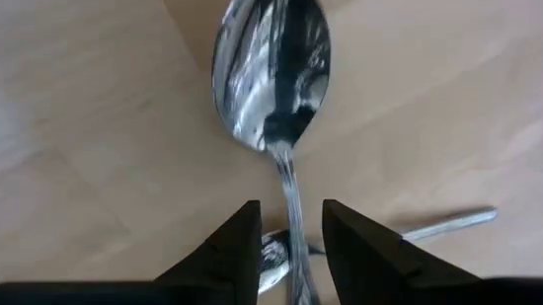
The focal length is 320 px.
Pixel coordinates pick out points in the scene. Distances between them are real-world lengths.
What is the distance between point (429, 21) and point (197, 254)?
0.115m

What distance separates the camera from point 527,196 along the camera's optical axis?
0.651 ft

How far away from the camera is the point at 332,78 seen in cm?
11.7

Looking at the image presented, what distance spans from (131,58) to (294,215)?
87mm

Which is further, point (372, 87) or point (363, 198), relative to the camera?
point (363, 198)

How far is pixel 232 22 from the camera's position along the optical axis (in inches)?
3.59

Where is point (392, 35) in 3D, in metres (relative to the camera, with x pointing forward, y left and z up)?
(0.117, -0.044, 0.043)

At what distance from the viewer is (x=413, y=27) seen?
0.387 feet

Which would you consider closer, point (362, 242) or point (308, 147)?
point (362, 242)

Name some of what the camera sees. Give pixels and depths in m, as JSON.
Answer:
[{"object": "bowl", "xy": [271, 65], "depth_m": 0.097}]

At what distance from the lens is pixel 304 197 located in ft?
0.456

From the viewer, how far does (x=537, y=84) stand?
0.155 m

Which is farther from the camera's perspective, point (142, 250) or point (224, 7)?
point (142, 250)

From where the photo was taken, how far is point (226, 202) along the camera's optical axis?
126mm

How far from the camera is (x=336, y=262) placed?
0.286 feet

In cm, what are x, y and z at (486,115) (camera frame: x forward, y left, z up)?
(15.3, -10.1, 1.7)

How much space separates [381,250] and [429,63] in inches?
3.55

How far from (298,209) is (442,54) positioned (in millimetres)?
85
